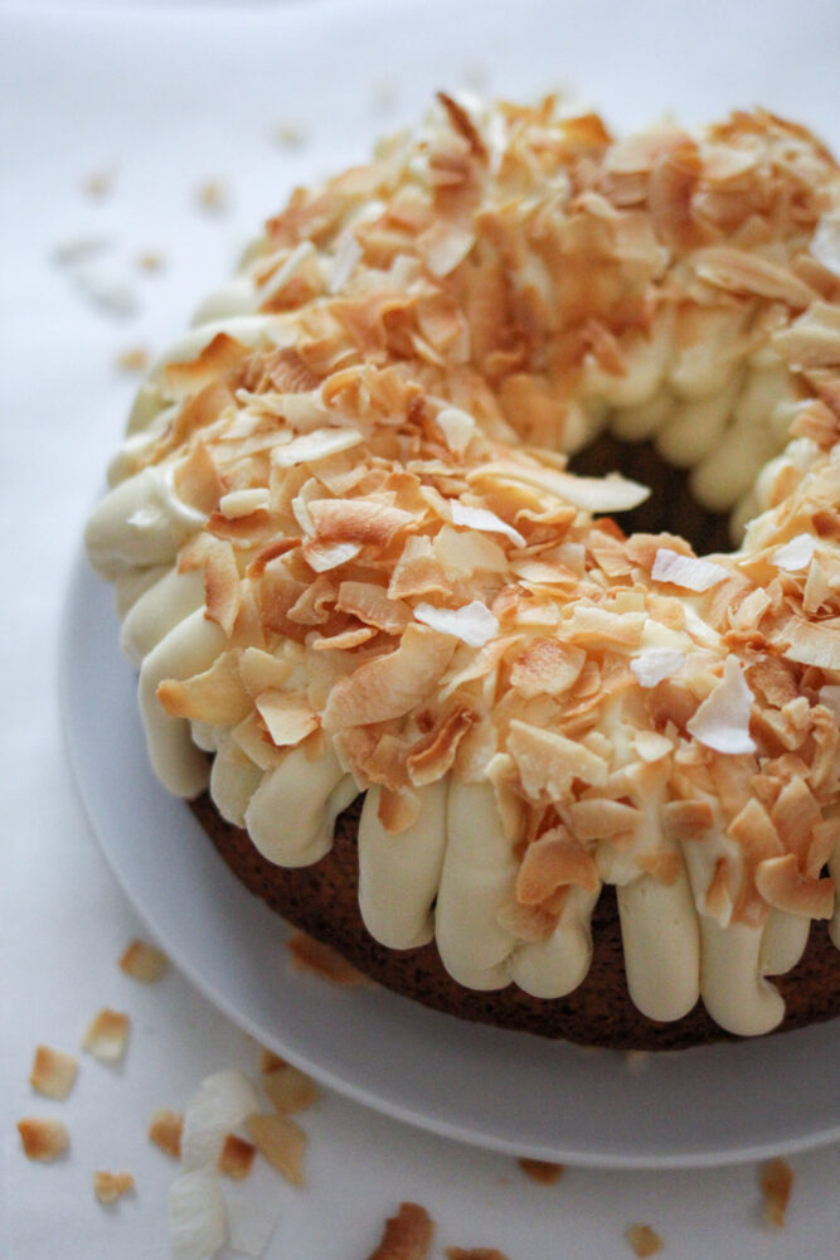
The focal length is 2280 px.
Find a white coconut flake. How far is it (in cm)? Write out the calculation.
Position in the image: (726, 713)
Endpoints: (719, 751), (734, 657)
Apparent size = √((734 − 719)² + (751 − 657)²) = 95 px
True size ≈ 2.1 cm
Distance from the camera = focal length × true size ÷ apparent size = 2280 × 2.1 ÷ 95 = 50.4 cm
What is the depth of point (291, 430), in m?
0.560
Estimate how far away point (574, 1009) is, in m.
0.547
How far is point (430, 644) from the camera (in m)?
0.508
